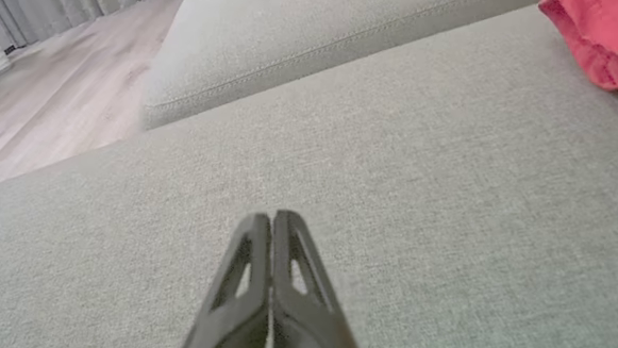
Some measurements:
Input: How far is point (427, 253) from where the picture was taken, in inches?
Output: 8.4 inches
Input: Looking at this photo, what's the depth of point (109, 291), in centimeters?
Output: 25.3 centimeters
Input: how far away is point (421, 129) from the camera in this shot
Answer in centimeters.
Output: 28.9 centimeters
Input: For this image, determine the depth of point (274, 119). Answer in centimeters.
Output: 36.4 centimeters
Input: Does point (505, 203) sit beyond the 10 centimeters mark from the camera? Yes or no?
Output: yes
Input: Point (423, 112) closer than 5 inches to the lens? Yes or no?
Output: no
